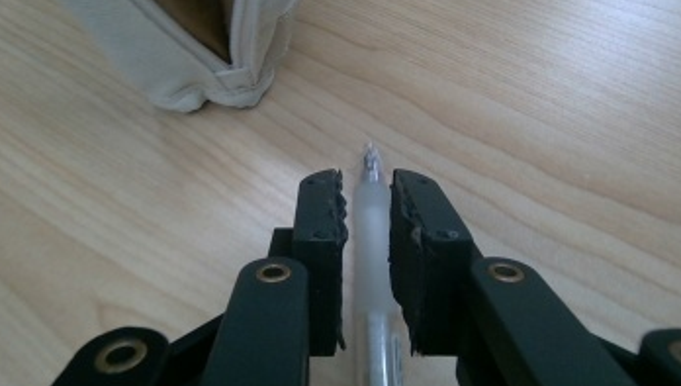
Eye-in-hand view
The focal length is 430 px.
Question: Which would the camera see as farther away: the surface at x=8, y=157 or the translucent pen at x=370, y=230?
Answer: Of the two, the surface at x=8, y=157 and the translucent pen at x=370, y=230, the farther is the surface at x=8, y=157.

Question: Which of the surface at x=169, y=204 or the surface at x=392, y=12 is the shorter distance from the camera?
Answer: Of the surface at x=169, y=204 and the surface at x=392, y=12, the shallower in depth is the surface at x=169, y=204.

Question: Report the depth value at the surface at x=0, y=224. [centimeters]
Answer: From the viewpoint of this photo, the surface at x=0, y=224 is 13.2 cm away.

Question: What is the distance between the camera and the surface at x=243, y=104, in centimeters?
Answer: The range from the camera to the surface at x=243, y=104 is 14.8 cm.

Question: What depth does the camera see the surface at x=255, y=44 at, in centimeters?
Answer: Seen from the camera, the surface at x=255, y=44 lies at a depth of 12.1 cm.

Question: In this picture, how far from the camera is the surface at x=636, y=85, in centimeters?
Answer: The distance from the camera to the surface at x=636, y=85 is 15.8 cm.

